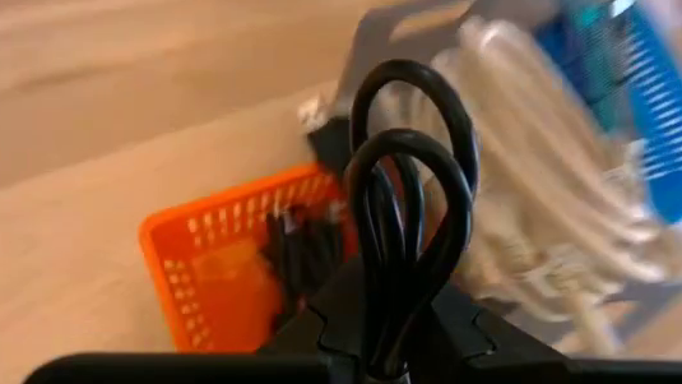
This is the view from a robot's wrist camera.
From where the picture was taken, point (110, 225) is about 21.6 centimetres away.
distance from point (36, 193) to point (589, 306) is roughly 26.2 centimetres
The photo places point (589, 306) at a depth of 16.0 centimetres.
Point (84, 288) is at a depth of 20.5 centimetres.
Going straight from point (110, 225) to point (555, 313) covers 21.8 centimetres.
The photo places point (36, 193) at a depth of 20.9 centimetres.
